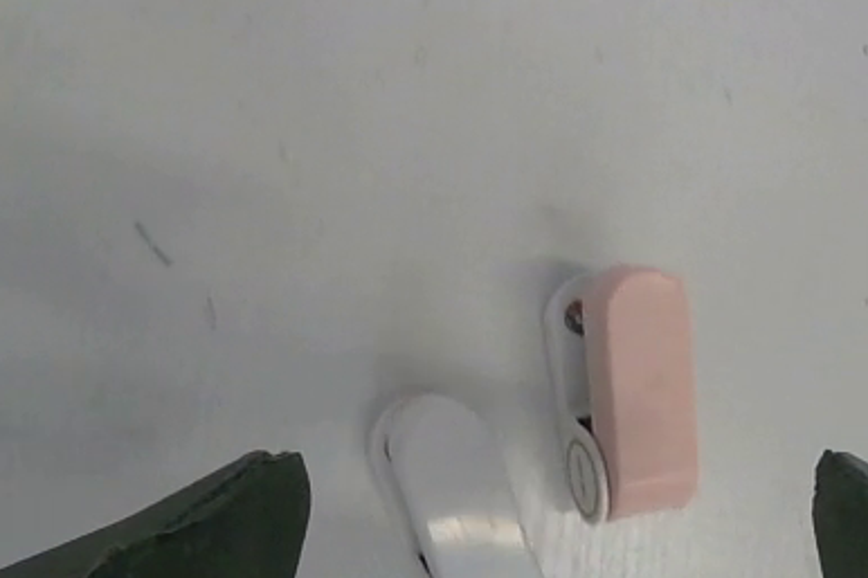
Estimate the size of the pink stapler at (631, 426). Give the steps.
Real span ≈ 6.1 cm
Edges: (608, 270), (645, 512)
Span in the image = √((645 − 608)² + (512 − 270)²) = 245 px
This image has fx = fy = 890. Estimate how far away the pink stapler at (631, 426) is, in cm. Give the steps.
Depth = focal length × real span ÷ span in the image = 890 × 6.1 ÷ 245 = 22.2 cm
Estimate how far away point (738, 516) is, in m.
0.26
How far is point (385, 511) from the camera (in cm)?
22.6
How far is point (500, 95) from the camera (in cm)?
24.1
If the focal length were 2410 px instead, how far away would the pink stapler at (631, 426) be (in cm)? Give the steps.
Depth = focal length × real span ÷ span in the image = 2410 × 6.1 ÷ 245 = 60.0 cm
